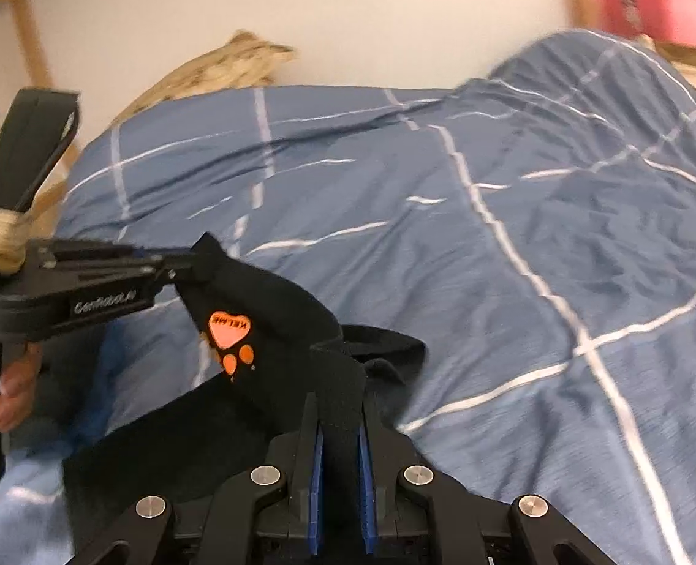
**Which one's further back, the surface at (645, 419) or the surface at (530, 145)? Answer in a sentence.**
It would be the surface at (530, 145).

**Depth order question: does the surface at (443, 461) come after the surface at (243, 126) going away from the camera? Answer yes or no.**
No.

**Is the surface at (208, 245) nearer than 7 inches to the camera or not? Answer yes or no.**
No.

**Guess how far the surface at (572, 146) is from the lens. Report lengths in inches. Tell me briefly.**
About 19.4 inches.

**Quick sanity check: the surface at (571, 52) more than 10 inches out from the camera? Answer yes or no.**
Yes.

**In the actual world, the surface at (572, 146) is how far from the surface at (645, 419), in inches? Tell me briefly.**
Roughly 18.7 inches in a straight line.

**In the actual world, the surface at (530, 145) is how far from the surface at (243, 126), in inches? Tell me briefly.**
Roughly 22.3 inches.

